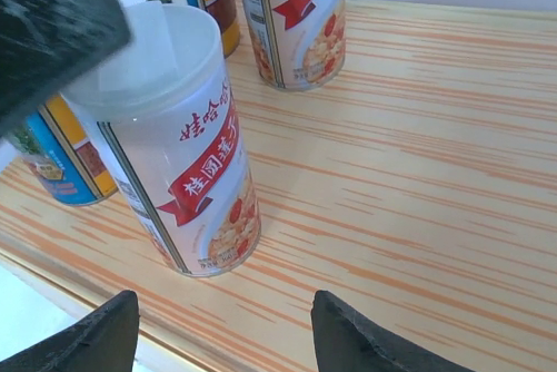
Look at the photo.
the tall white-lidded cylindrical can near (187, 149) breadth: 6.1 cm.
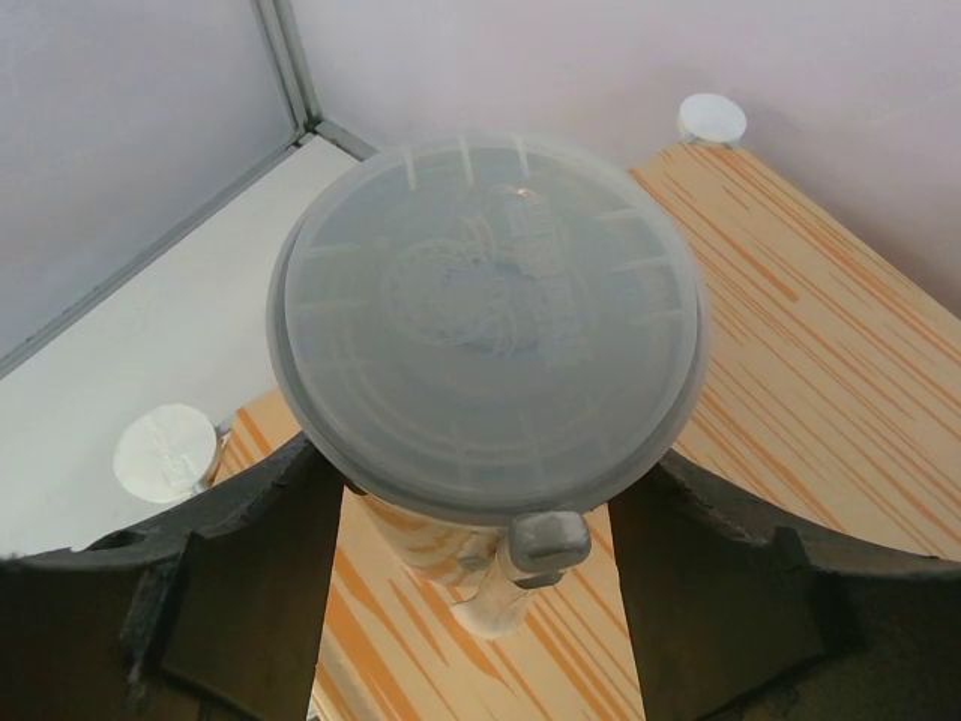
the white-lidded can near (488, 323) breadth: 6.4 cm.
